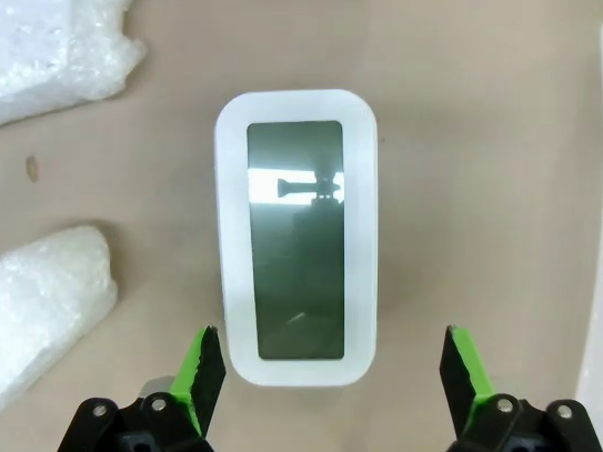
Find the depth of the clock at x=295, y=235.
(A) 31.6 cm (B) 16.9 cm (C) 110.4 cm (D) 59.1 cm
B
Camera distance of the spot at pixel x=168, y=200?
(A) 21.7 cm (B) 46.8 cm (C) 219.0 cm (D) 101.3 cm
A
Depth to the spot at pixel x=594, y=374, please.
(A) 22.2 cm (B) 13.3 cm (C) 4.7 cm (D) 7.9 cm
A
How far from the clock at x=295, y=235 is the spot at pixel x=485, y=87?
(A) 8.7 cm (B) 13.6 cm (C) 5.5 cm (D) 21.3 cm
B
The spot at pixel x=485, y=87 is how far from the camera?
(A) 84.5 cm (B) 41.0 cm (C) 9.6 cm (D) 19.9 cm
D
Where along the depth axis is the spot at pixel x=525, y=38, counting from the camera?
(A) 7.0 cm (B) 31.7 cm (C) 19.2 cm (D) 11.6 cm
C
49 cm — is the spot at pixel x=550, y=242 closer than that to the camera?
(A) No (B) Yes
B
